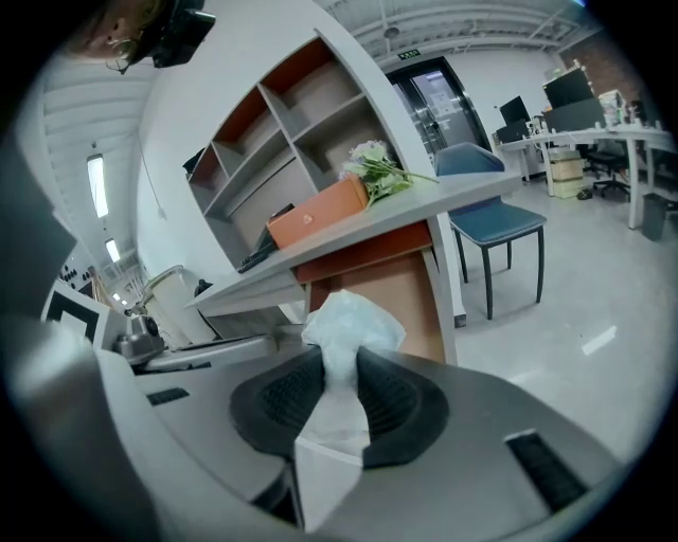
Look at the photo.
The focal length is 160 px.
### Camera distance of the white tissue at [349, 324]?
Approximately 10.5cm.

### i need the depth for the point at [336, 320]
Approximately 10.7cm.

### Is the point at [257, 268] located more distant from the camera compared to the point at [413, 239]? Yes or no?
Yes.

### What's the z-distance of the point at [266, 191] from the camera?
Approximately 63.6cm.

